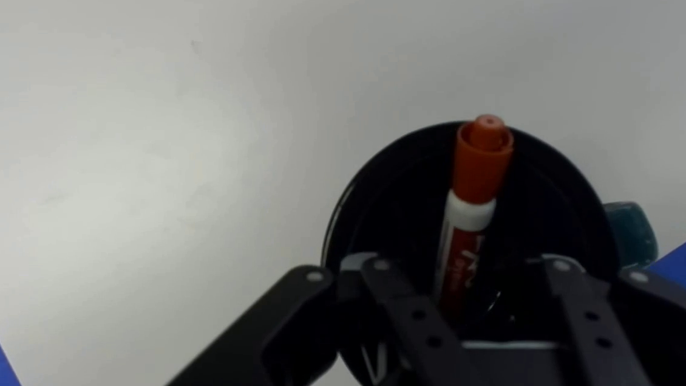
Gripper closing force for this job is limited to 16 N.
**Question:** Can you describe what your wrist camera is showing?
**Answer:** Your dark gripper fingers are over a round black container holding a marker with a red-orange cap, on a pale surface with bits of blue at the edges.

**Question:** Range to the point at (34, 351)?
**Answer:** 9.4 inches

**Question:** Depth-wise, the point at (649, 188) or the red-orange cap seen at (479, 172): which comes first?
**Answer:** the red-orange cap seen at (479, 172)

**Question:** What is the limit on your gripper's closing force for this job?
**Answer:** 16 N

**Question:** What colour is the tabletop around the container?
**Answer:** Whitish grey

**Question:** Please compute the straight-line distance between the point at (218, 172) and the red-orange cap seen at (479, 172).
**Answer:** 6.0 inches

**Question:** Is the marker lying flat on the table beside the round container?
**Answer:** No, the marker is inside the round container, not lying beside it.

